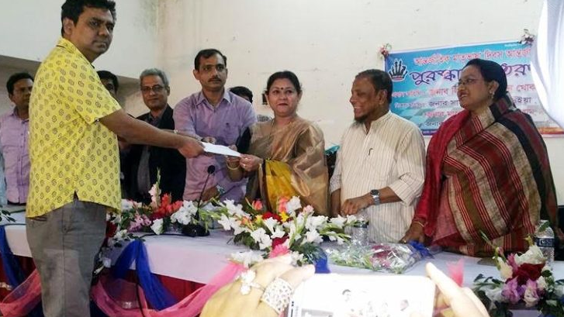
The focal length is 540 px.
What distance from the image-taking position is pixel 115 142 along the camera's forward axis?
194cm

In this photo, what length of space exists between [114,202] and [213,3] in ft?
15.4

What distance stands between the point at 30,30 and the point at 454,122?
4.39m

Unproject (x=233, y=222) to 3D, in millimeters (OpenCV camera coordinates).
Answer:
(-189, 253, 2125)

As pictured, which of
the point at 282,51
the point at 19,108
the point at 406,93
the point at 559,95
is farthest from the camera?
the point at 282,51

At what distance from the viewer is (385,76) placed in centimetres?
259

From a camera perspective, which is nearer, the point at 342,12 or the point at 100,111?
the point at 100,111

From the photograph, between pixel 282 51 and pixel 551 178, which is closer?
pixel 551 178

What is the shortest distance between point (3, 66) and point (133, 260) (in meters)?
4.30

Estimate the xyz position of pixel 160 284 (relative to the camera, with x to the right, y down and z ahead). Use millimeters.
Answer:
(-483, 501, 2160)

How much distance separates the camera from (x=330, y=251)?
6.54 feet

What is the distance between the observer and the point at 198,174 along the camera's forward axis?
124 inches

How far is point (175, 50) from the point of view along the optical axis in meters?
6.47

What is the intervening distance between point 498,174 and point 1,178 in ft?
12.0

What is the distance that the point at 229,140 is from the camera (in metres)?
3.28

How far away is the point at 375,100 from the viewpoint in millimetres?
2546

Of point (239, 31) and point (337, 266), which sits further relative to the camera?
point (239, 31)

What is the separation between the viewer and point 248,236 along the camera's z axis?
6.67ft

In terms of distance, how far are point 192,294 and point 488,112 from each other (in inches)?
54.4

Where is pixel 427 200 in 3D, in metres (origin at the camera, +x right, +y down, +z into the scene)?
(0.62, 0.18, 2.28)

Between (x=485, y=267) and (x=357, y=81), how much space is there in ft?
3.53

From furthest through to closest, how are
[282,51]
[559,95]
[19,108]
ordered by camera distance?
[282,51]
[19,108]
[559,95]

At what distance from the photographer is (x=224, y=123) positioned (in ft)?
10.7
